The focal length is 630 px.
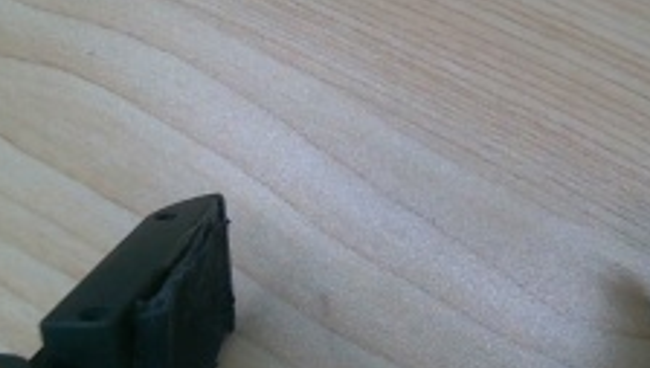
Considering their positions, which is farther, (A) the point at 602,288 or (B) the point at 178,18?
(B) the point at 178,18

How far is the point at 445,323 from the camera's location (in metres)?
0.103

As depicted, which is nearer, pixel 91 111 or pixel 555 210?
pixel 555 210

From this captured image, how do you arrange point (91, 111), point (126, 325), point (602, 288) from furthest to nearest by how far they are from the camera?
point (91, 111) > point (602, 288) > point (126, 325)

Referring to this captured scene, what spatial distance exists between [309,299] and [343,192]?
0.021 meters

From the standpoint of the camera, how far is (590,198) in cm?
11.2

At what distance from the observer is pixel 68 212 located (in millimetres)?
120

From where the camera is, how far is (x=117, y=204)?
4.72 inches

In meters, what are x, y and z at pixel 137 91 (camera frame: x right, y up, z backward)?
(-0.037, 0.019, -0.133)

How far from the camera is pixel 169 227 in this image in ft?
0.267

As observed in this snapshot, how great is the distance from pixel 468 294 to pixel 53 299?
0.230ft

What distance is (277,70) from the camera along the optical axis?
0.435 feet

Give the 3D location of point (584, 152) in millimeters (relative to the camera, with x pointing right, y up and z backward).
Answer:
(50, 6, -117)

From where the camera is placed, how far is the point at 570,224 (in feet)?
0.359

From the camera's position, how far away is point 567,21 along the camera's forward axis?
5.25 inches

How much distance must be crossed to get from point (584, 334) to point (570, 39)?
65 millimetres

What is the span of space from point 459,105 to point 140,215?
2.53 inches

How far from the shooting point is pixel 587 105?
122mm

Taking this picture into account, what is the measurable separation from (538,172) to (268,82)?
5.7 cm

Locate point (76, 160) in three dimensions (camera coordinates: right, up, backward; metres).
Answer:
(-0.047, 0.004, -0.126)

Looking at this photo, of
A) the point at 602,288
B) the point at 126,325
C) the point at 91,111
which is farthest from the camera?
the point at 91,111

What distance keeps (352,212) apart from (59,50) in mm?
74

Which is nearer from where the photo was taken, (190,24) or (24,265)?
(24,265)
